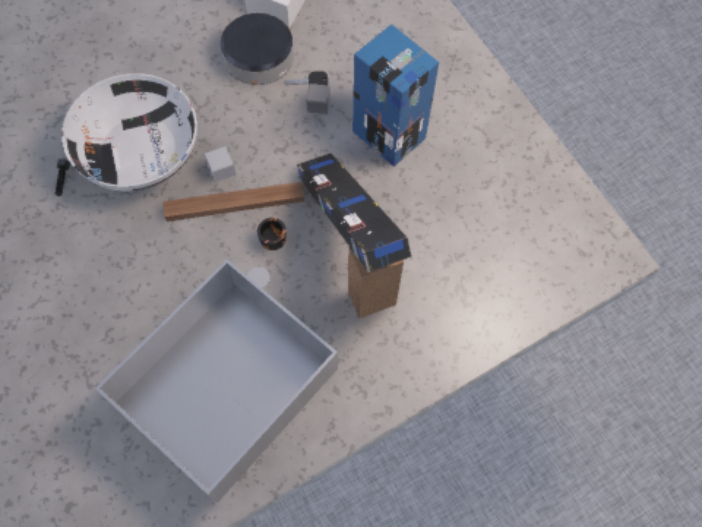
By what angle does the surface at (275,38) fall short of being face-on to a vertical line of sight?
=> Around 0 deg.
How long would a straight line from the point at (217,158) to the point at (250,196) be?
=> Around 6 cm.
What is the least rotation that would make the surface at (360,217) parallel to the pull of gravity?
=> Around 51 deg.
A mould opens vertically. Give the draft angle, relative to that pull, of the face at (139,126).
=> Around 90 deg.
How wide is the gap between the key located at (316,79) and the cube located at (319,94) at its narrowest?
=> Around 1 cm.
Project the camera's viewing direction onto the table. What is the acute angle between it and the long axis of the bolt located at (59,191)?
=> Around 1 deg.
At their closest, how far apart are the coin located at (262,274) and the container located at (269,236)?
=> Around 2 cm.
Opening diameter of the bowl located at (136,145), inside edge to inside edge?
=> Around 14 cm.
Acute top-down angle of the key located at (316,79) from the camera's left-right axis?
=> Around 6 deg.
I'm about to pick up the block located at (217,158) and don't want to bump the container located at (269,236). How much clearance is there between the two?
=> Around 7 cm.
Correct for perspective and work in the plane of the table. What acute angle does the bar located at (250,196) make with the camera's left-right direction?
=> Around 10 deg.
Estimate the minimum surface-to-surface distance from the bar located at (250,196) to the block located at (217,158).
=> Around 2 cm.
